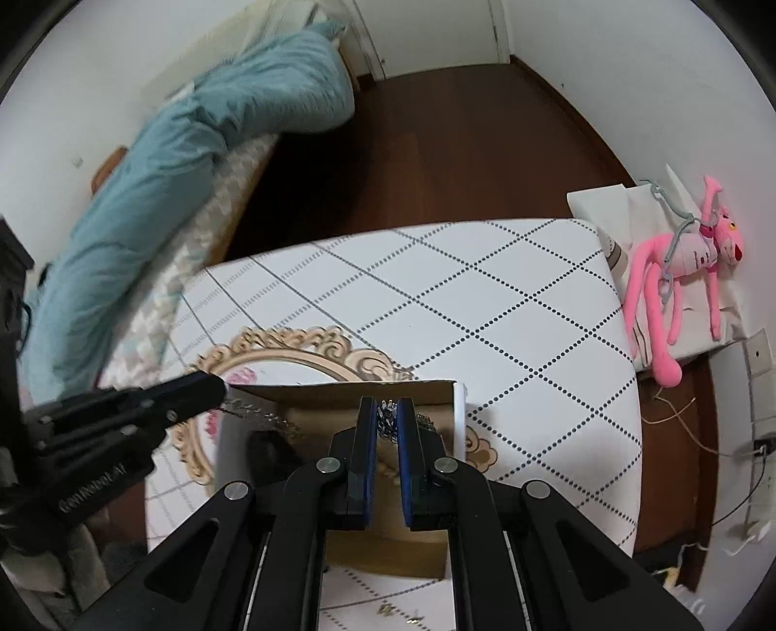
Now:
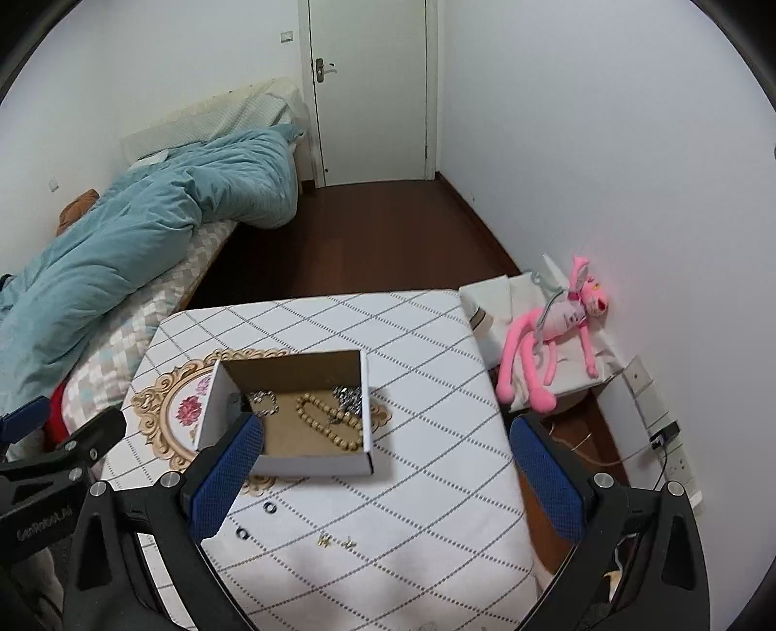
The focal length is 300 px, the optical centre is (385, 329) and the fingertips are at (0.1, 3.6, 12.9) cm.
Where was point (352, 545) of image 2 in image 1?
[418, 618]
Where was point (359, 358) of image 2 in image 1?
[452, 390]
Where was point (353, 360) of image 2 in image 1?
[444, 389]
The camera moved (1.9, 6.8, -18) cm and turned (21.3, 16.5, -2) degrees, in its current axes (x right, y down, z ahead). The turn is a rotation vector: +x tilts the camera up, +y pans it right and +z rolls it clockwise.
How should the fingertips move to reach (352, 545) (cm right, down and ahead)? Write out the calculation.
Same point in image 1: (418, 618)
Lens distortion: too large to triangulate
Estimated depth ≈ 24.4 cm
Right of the camera ≈ -3.4 cm
Down from the camera ≈ 21.8 cm
Offset = (right, down, depth) − fingertips = (-3.4, 21.8, 24.4) − (0.1, 3.6, 12.9) = (-3.5, 18.2, 11.5) cm
Between the fingers? no
